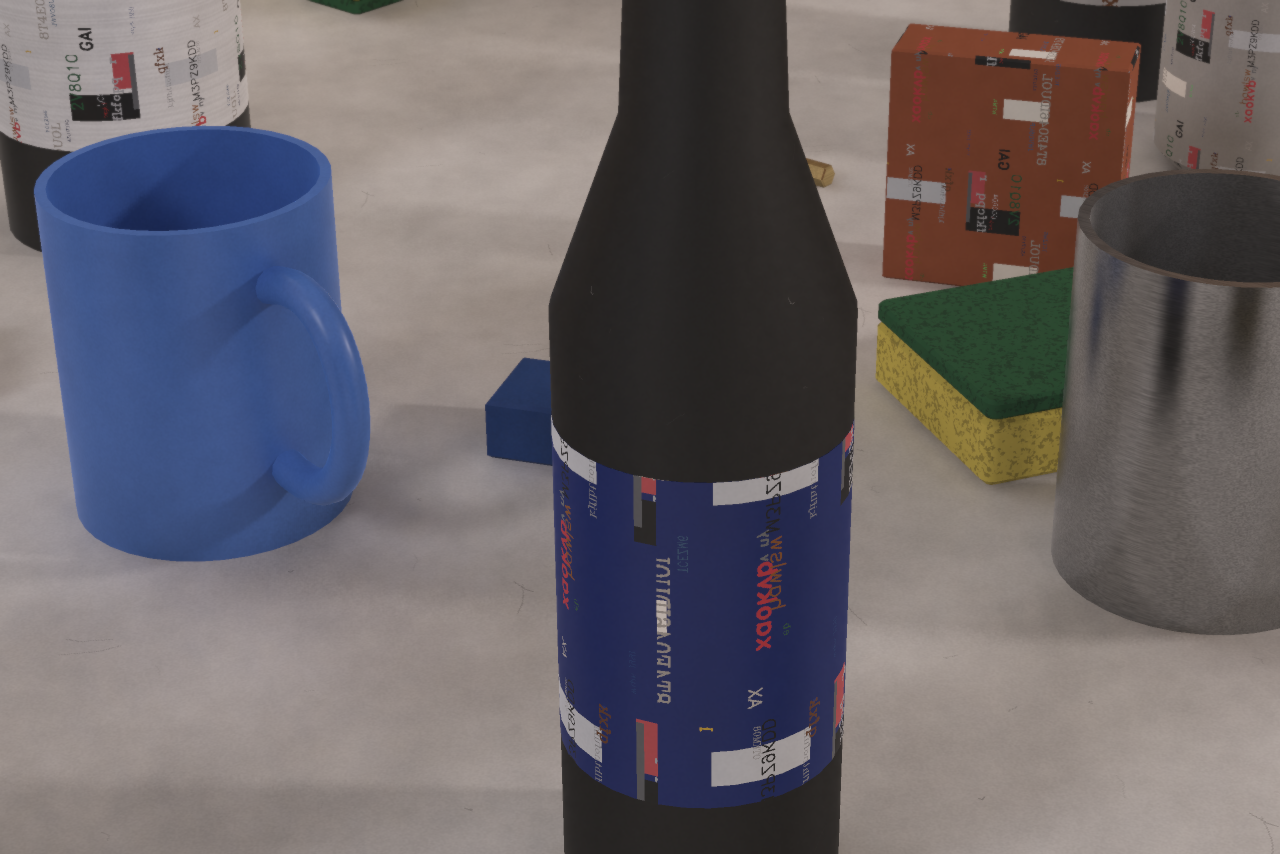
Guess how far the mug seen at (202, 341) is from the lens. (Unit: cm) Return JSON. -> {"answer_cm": 62.6}
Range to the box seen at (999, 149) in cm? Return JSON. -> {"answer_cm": 78.4}
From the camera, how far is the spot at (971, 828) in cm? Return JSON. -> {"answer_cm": 54.9}
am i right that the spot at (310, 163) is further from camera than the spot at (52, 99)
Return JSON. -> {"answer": false}
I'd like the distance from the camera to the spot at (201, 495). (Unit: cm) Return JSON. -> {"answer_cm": 64.7}
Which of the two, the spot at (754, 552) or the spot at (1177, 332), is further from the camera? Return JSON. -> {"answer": "spot at (1177, 332)"}
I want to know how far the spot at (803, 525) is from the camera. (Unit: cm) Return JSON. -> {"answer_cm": 46.7}
